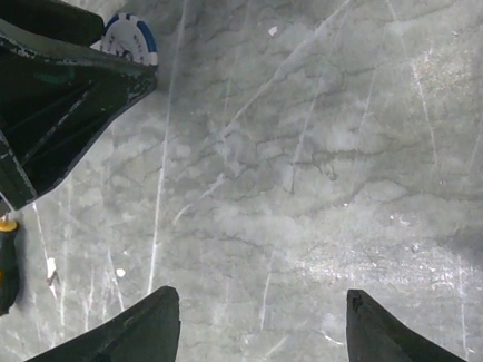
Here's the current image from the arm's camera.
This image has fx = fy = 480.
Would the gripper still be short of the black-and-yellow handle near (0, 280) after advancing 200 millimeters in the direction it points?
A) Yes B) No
B) No
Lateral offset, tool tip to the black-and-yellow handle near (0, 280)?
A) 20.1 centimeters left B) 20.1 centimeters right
A) 20.1 centimeters left
